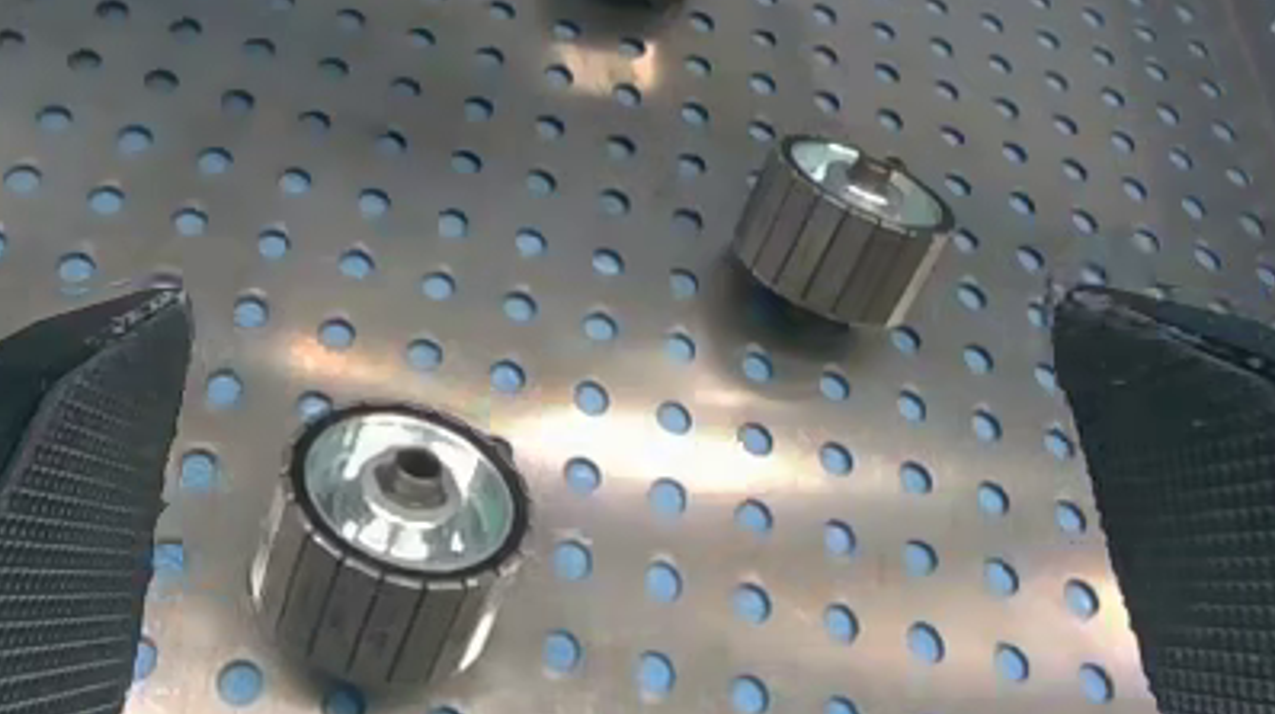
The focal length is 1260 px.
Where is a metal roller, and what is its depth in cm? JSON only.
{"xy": [844, 232], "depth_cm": 23.5}
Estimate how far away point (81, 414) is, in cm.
8.1
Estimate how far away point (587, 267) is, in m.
0.24
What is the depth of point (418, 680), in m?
0.18
